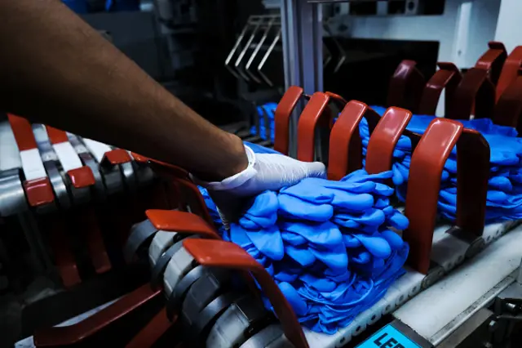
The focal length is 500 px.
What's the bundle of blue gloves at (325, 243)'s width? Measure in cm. I'd estimate 23.1 cm.
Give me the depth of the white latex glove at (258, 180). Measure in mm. 594 mm, roughly.
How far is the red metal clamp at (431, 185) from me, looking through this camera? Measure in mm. Around 580 mm.
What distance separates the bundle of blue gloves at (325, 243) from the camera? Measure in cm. Around 53.7 cm.
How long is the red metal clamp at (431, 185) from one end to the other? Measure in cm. I'd guess 18.5 cm.
